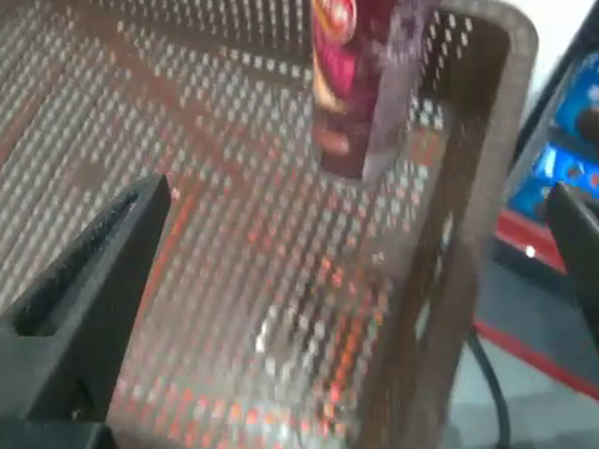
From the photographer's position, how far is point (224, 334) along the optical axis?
1.073ft

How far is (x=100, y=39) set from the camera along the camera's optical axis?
0.419m

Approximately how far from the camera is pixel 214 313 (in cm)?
33.2

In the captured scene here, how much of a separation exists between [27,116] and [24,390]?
392 millimetres

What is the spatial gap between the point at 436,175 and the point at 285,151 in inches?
4.46

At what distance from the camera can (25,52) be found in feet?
1.386

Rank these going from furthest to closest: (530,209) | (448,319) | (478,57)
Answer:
1. (530,209)
2. (478,57)
3. (448,319)

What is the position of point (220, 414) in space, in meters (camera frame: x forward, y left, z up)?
(0.306, 0.050, -0.119)

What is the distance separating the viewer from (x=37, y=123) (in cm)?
39.7

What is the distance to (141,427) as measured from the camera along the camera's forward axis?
0.305 m

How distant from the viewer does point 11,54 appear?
1.388 ft

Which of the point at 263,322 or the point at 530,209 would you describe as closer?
the point at 263,322

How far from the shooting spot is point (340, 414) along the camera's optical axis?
0.300 metres

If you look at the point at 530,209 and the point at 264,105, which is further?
the point at 530,209

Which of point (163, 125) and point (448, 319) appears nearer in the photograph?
point (448, 319)

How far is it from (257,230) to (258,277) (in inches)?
1.36

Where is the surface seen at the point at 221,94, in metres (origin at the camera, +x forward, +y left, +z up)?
(0.390, 0.062, 0.104)

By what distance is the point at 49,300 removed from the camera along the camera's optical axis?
0.292 ft

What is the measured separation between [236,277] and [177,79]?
0.578ft

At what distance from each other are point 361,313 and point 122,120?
0.241m

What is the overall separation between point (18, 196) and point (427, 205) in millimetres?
308

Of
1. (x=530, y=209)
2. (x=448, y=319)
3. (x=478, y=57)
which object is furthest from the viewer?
(x=530, y=209)

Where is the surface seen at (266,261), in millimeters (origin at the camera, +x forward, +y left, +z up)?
(341, 23, -26)
